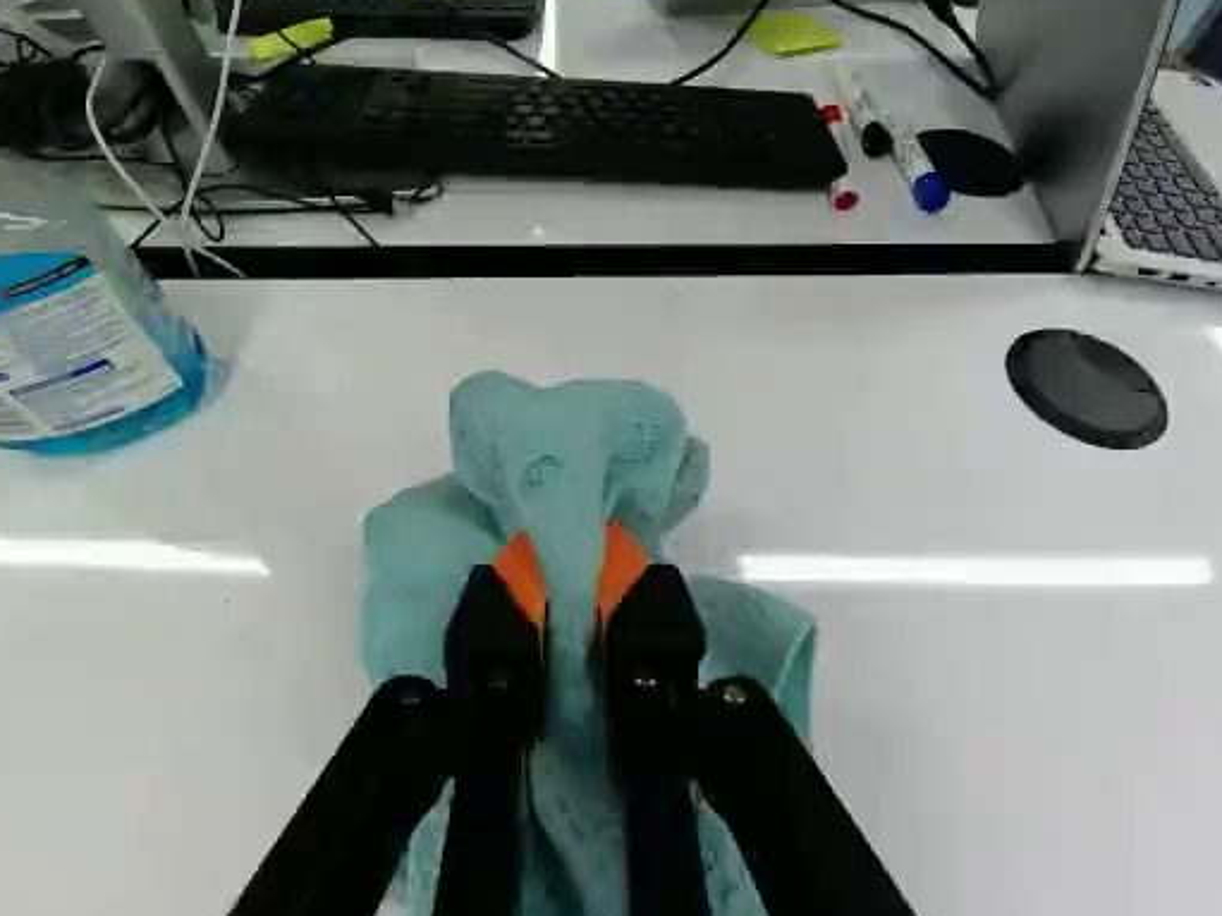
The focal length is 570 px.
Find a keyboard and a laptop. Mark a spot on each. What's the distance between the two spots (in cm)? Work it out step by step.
Keyboard: pixel (319, 113), depth ≈ 40.9 cm
Laptop: pixel (1206, 209), depth ≈ 39.3 cm
Gap in the image plane ≈ 63.9 cm
Depth gap = 40.9 - 39.3 = 1.6 cm
Total distance = √(gap in the image plane² + depth gap²) = √(63.9² + 1.6²) = 63.9 cm
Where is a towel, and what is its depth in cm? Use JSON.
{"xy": [575, 455], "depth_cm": 14.2}
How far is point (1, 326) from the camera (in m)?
0.232
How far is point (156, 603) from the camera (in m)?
0.261
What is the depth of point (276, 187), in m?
0.400
